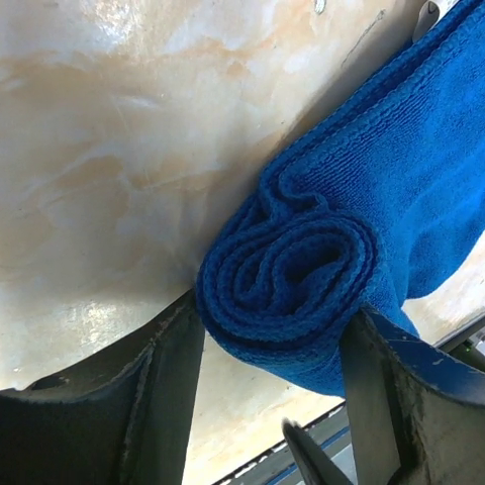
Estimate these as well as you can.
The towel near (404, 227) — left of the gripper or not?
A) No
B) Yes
A) No

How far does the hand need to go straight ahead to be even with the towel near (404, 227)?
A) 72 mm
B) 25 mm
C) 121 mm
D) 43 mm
D) 43 mm

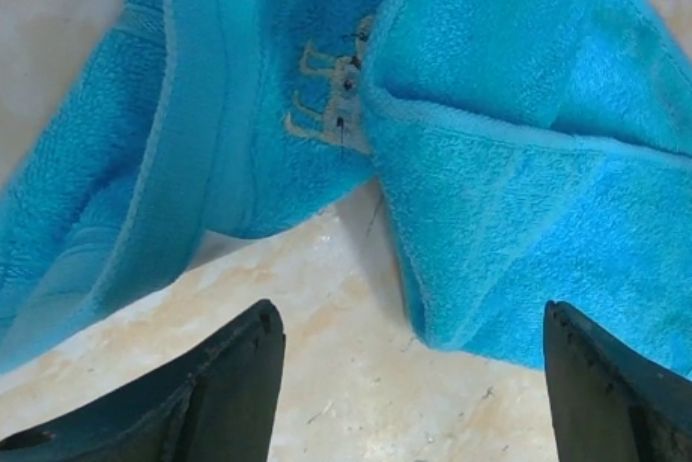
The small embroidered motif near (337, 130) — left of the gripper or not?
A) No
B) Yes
B) Yes

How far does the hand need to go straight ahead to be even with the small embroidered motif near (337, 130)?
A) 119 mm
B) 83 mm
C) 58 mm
C) 58 mm

